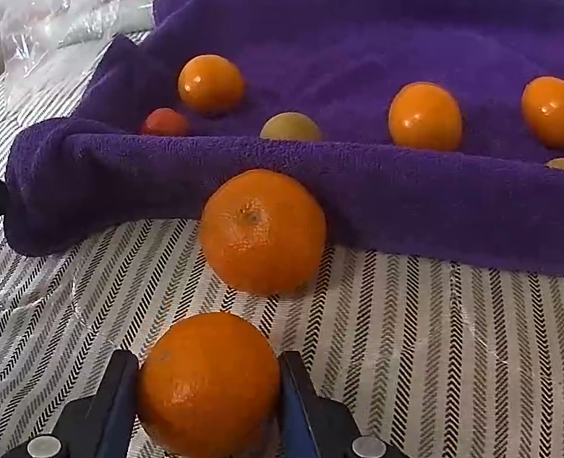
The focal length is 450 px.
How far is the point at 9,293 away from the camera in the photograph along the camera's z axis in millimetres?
171

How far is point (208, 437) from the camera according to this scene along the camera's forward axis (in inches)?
3.87

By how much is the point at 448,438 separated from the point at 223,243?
0.090m

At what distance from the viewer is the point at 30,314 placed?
16.1 centimetres

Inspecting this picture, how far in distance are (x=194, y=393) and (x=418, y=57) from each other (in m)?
0.227

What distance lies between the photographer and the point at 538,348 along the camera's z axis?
0.125 meters

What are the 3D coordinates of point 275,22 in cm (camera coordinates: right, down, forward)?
(0.0, -14.4, 28.9)

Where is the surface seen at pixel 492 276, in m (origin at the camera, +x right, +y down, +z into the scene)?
(0.076, 0.016, 0.147)

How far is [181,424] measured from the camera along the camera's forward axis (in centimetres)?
9.7

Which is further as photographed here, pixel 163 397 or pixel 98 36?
pixel 98 36

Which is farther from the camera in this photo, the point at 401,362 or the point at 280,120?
the point at 280,120

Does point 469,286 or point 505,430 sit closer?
point 505,430

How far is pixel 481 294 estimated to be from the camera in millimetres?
142

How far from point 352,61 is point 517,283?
163 millimetres

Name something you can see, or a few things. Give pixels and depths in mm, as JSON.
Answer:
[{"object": "purple towel-lined tray", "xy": [451, 221], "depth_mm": 142}]

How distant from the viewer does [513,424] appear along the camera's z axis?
110 millimetres

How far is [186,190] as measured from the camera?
0.170 meters

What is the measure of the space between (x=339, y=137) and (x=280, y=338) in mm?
101
